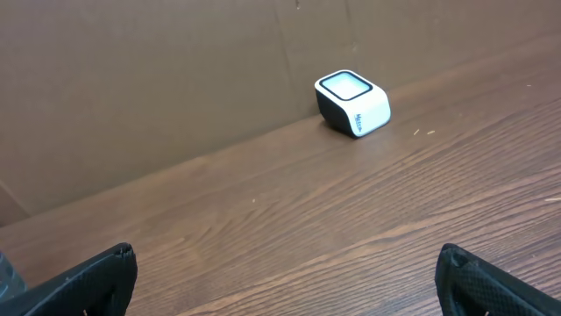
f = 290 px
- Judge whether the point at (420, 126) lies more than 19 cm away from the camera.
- Yes
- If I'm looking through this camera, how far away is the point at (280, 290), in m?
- 0.284 m
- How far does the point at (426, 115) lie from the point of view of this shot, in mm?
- 511 mm
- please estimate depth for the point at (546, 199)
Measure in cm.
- 29.2 cm
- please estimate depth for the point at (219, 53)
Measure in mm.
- 560 mm
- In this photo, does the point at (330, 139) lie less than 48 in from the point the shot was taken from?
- Yes
